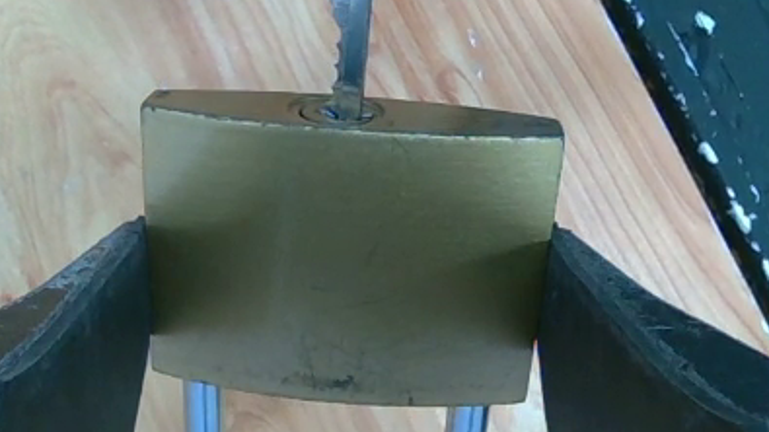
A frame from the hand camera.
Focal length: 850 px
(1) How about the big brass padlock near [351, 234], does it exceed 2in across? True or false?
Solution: true
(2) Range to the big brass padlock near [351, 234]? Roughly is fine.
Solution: about 13cm
